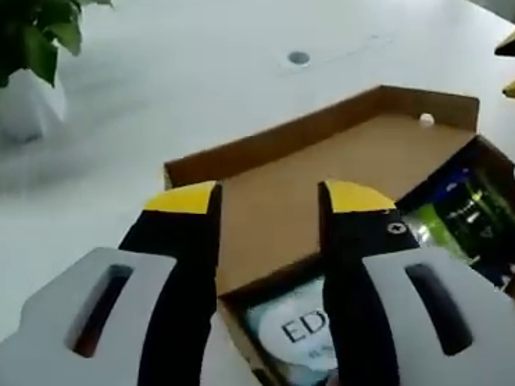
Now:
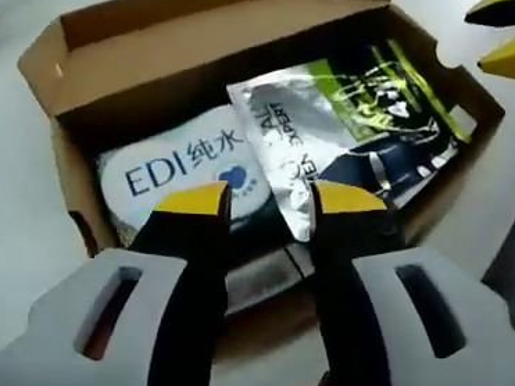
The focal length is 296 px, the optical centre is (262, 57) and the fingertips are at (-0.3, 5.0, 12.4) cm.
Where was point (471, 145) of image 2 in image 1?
out of view
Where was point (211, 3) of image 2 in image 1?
[310, 140]
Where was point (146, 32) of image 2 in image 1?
[257, 177]
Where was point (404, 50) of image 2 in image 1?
[489, 177]
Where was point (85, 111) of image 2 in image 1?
[244, 288]
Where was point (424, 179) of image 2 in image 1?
[505, 284]
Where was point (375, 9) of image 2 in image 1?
[466, 144]
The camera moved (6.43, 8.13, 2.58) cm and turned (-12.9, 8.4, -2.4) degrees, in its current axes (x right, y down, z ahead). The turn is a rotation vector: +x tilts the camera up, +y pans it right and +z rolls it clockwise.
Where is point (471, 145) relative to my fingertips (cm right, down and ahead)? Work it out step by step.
Same point in image 1: out of view, so can't triangulate
Estimated depth: about 17.9 cm
Right of the camera: about 16.2 cm
Down from the camera: about 6.8 cm
Offset = (right, down, depth) - fingertips = (16.2, 6.8, 17.9) - (-0.3, 5.0, 12.4) = (16.5, 1.8, 5.5) cm
Between the fingers? no
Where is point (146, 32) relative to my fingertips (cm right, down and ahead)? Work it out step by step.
Same point in image 1: (257, 177)
Lens distortion: too large to triangulate
Estimated depth: about 28.2 cm
Right of the camera: about -11.7 cm
Down from the camera: about -2.5 cm
Offset = (right, down, depth) - fingertips = (-11.7, -2.5, 28.2) - (-0.3, 5.0, 12.4) = (-11.4, -7.5, 15.8) cm
Between the fingers? no
